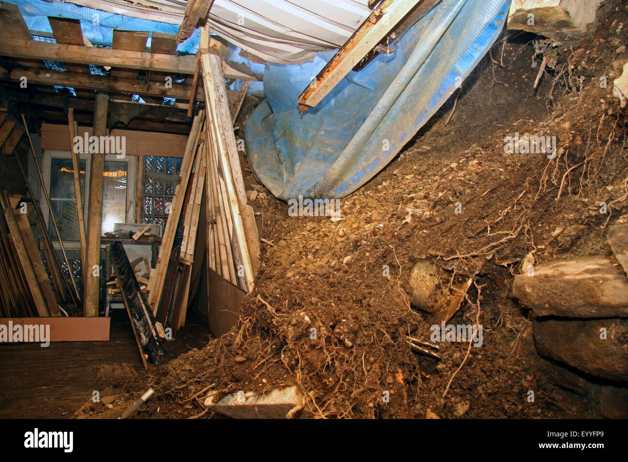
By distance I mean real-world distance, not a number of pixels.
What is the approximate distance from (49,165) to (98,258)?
2.81 metres

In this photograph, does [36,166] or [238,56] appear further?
[36,166]

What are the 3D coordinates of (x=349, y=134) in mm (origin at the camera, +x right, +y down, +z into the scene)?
(308, -849, 3139)

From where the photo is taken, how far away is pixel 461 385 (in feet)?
6.15

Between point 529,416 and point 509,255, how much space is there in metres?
0.80

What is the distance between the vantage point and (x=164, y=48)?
3789mm

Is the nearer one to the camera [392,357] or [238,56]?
[392,357]

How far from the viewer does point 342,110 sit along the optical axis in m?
3.25

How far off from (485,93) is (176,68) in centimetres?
314

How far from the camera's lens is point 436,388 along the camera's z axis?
6.23 feet

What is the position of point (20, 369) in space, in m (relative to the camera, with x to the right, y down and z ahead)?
(-2.70, 1.27, 3.27)

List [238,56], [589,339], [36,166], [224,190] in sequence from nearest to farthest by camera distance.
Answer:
[589,339] < [224,190] < [238,56] < [36,166]

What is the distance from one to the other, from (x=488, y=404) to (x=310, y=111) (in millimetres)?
2747

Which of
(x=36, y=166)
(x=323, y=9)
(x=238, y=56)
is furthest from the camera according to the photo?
(x=36, y=166)

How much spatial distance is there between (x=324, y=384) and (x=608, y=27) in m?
2.57

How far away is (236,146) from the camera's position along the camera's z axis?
3.85 metres

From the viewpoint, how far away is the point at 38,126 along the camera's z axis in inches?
230

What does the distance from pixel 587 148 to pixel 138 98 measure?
210 inches

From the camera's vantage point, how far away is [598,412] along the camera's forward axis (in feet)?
5.30

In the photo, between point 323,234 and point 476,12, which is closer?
point 476,12

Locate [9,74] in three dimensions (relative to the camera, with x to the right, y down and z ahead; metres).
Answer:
(-3.50, -1.81, 4.11)

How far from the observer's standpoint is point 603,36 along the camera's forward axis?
2.05 meters

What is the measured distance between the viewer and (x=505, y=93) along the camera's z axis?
8.54 feet
